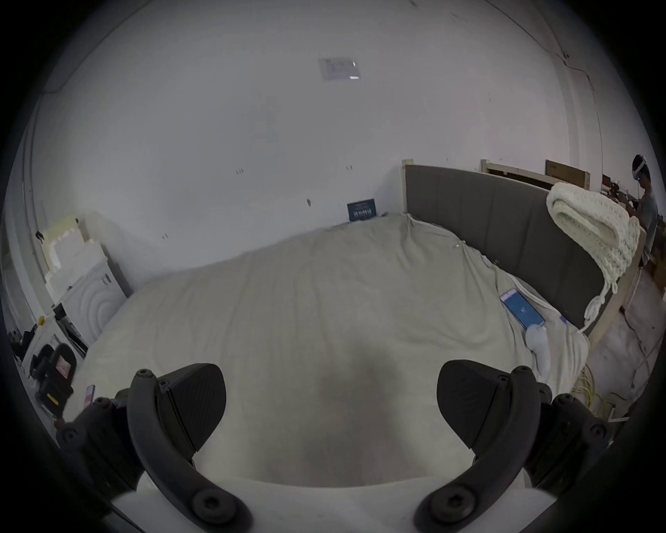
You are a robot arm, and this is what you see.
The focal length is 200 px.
- In three-dimensional space, how far apart are pixel 338,369 and pixel 322,334? A rough figure will do. Don't use digits.
- One hundred eleven millimetres
- Depth reading at pixel 439,233? A rough figure will do. Don't use digits.
- Seven hundred sixty millimetres
- What's the camera's distance to pixel 362,172? A rough figure will do. Don't use digits.
- One thousand seventy-six millimetres
- Find the distance between pixel 322,334 and the camera. A rough figure will do. Don't use digits.
- Four hundred eighty-three millimetres
